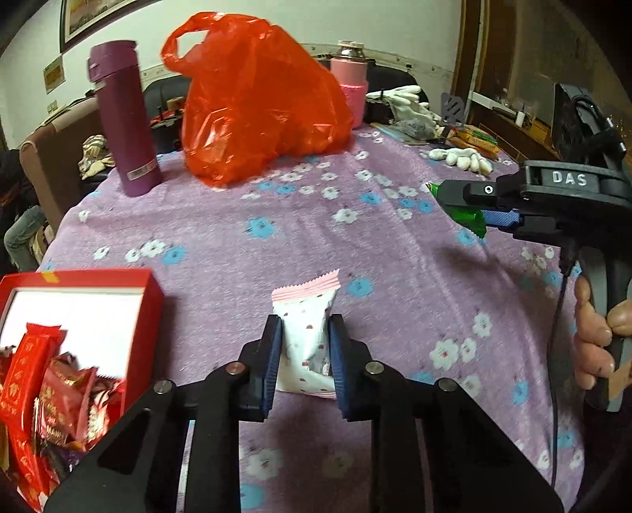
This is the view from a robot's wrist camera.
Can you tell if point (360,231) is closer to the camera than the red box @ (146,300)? no
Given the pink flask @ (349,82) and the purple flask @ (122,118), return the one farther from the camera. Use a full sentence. Between the pink flask @ (349,82) and the purple flask @ (122,118), the object deeper in the scene is the pink flask.
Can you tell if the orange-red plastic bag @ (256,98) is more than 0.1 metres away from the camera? yes
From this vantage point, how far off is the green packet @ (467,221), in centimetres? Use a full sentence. The estimated depth of the green packet @ (467,221) from the camera is 14.5 centimetres.
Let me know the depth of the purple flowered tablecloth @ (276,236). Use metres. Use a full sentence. The distance from the camera to the purple flowered tablecloth @ (276,236) is 0.217 metres.
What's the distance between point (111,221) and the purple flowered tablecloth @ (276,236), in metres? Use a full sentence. The estimated distance from the purple flowered tablecloth @ (276,236) to point (111,221) is 0.188 metres.
